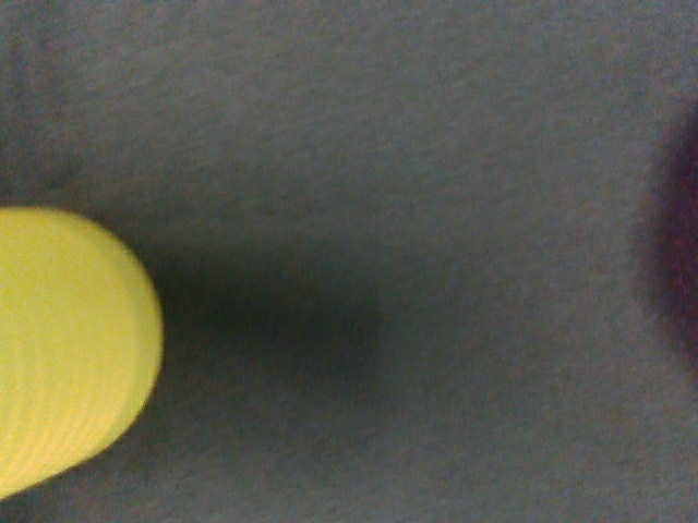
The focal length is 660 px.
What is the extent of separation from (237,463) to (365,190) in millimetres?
88

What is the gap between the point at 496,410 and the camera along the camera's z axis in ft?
0.633

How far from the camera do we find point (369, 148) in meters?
0.193

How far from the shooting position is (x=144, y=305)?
0.615ft

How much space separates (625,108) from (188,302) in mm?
138

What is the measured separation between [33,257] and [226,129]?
65 millimetres

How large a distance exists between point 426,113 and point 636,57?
62 mm

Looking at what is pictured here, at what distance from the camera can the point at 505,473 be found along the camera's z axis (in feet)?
0.634

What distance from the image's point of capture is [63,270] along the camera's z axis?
0.163 meters

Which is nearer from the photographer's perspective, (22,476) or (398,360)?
(22,476)

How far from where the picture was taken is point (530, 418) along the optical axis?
7.59 inches

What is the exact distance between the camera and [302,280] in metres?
0.194

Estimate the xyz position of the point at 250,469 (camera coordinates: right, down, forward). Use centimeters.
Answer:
(-2.9, 6.0, 19.4)

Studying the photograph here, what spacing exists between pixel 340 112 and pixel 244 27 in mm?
37

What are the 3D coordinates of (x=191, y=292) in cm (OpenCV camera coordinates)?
(-4.6, 0.9, 19.4)

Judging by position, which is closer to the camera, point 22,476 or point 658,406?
point 22,476

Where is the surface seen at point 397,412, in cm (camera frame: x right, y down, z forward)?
(1.4, 4.4, 19.3)

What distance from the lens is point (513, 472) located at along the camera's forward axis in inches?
7.60

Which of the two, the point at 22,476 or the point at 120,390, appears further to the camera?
the point at 120,390

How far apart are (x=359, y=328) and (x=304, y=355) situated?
1.8cm

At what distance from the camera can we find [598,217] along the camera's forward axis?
0.192 meters
